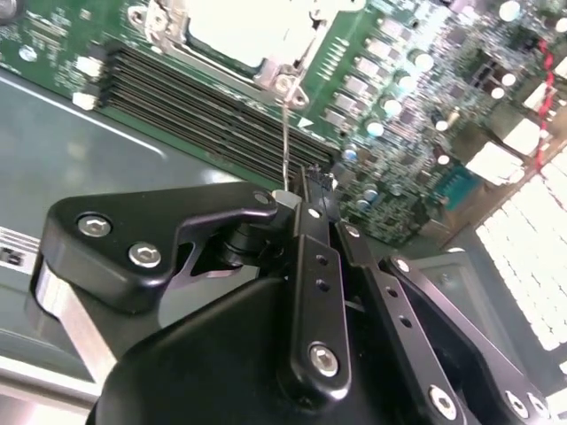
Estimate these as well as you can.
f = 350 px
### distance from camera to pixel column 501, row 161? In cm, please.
17.8 centimetres.

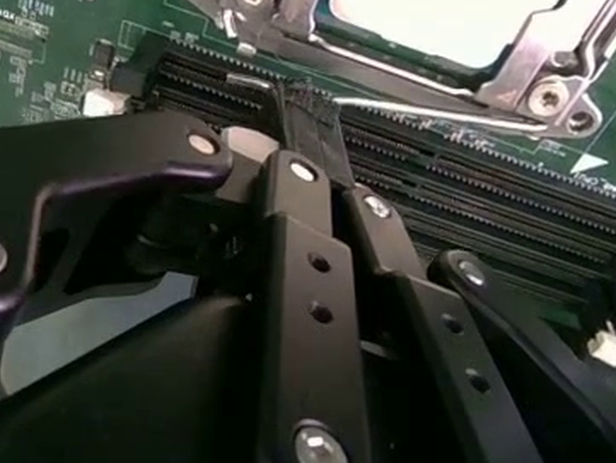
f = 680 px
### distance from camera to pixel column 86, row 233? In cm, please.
9.8 centimetres.

